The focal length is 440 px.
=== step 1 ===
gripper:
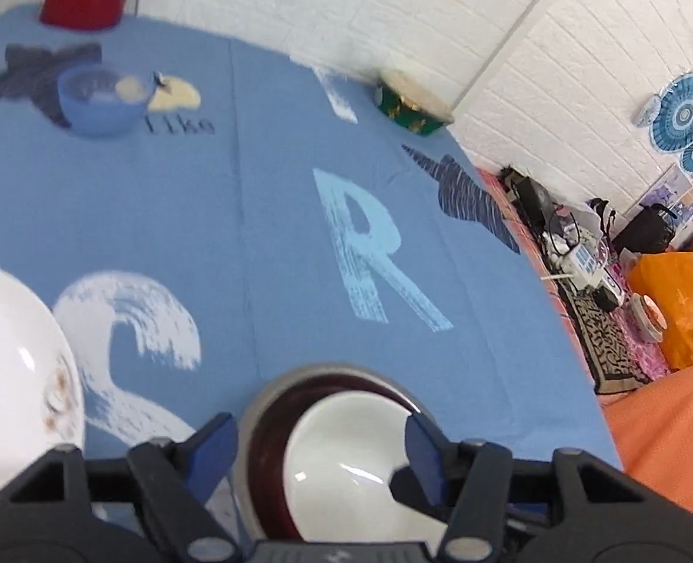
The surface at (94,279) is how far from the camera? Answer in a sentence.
The camera is 27.2 centimetres from the surface at (94,279).
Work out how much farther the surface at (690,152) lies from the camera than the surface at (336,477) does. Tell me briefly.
Close to 85.0 centimetres.
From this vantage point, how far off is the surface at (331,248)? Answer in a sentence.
I'd estimate 41.9 centimetres.
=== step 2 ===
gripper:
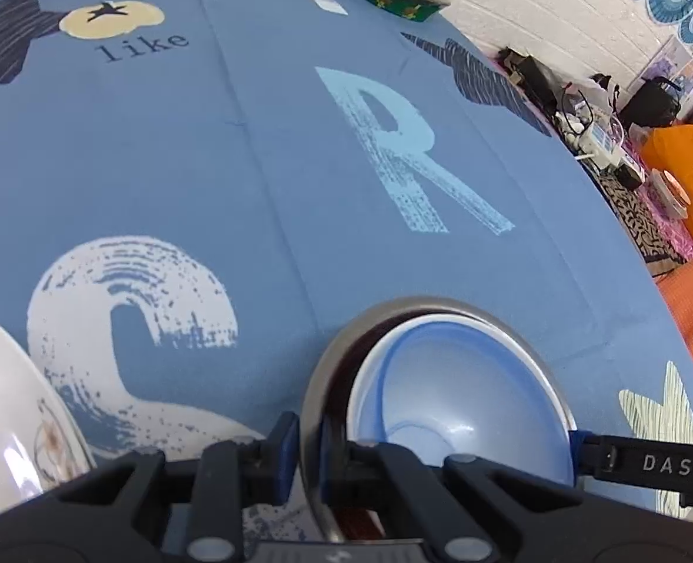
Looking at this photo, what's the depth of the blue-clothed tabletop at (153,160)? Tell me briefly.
Approximately 24.8 centimetres.
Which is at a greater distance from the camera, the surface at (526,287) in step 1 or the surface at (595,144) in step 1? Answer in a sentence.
It's the surface at (595,144) in step 1.
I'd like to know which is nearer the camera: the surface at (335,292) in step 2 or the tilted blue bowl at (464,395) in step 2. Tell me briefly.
The tilted blue bowl at (464,395) in step 2.
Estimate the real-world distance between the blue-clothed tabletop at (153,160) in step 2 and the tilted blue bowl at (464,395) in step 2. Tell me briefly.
22.4 centimetres
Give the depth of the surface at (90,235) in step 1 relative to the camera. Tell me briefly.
Close to 29.1 centimetres.
